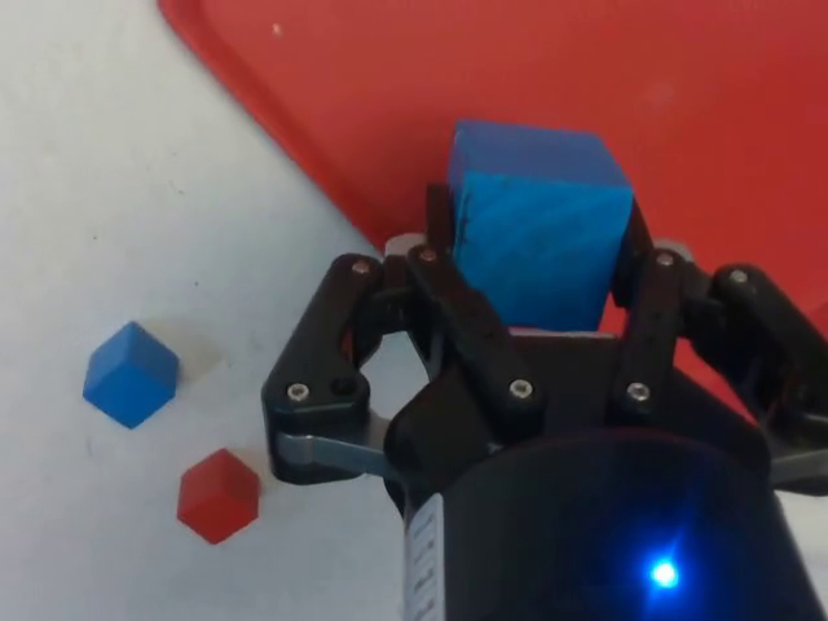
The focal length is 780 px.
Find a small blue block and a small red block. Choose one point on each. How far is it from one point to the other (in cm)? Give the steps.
Small blue block: pixel (131, 377), depth ≈ 33.4 cm
Small red block: pixel (216, 494), depth ≈ 37.3 cm
Gap in the image plane ≈ 6.4 cm
Depth gap = 37.3 - 33.4 = 3.9 cm
Distance = sqrt(gap in the image plane^2 + depth gap^2) = sqrt(6.4^2 + 3.9^2) = 7.5 cm
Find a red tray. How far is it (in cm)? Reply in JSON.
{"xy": [725, 117], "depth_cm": 33.7}
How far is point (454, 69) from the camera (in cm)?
31.0
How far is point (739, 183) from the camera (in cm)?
35.7
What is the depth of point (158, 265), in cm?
34.3
